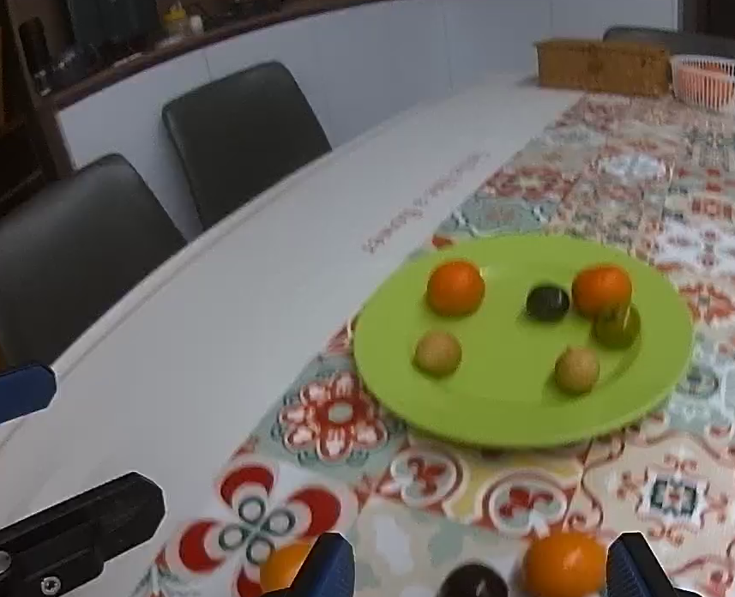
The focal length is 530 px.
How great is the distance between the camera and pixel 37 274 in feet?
2.552

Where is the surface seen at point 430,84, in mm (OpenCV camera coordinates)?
(199, -818, 1889)

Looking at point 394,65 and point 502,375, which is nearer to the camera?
point 502,375

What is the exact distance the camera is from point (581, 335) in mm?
320

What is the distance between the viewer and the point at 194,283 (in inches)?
20.87

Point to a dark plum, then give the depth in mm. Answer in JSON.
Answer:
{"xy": [471, 594], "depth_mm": 184}

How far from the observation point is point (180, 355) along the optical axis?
0.424 m

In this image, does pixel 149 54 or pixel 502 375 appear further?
pixel 149 54

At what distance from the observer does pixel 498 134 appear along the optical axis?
2.415ft

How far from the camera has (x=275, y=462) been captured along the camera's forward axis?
0.298m

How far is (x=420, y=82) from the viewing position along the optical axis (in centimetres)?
183.5

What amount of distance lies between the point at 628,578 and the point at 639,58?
1.004m

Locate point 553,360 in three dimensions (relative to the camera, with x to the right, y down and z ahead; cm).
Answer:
(11.3, 3.7, 30.7)

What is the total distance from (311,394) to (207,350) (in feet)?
0.410

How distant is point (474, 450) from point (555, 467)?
45 millimetres

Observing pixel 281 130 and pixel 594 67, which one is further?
pixel 281 130

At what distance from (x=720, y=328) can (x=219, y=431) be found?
1.141 ft

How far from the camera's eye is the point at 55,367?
46.4cm

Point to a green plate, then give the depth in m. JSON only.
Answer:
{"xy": [473, 410], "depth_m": 0.278}
